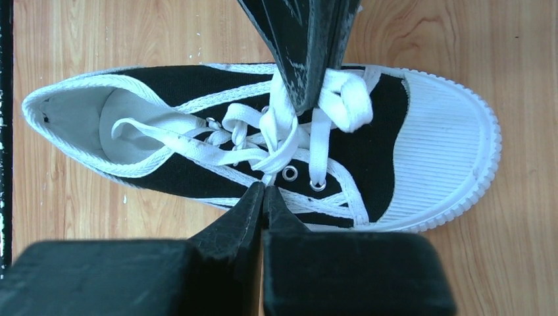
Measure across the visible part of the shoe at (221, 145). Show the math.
True size ≈ 22.0 cm
Opposite edges: (53, 143), (500, 149)
Apparent size = √((500 - 53)² + (149 - 143)²) = 447 px
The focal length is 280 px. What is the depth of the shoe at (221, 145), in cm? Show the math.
Distance from the camera = focal length · true size / apparent size = 280 · 22.0 / 447 = 13.8 cm
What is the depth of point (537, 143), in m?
0.15
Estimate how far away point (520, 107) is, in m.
0.16
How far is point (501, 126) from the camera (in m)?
0.16
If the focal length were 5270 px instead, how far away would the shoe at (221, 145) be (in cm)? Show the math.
Distance from the camera = focal length · true size / apparent size = 5270 · 22.0 / 447 = 259.4 cm
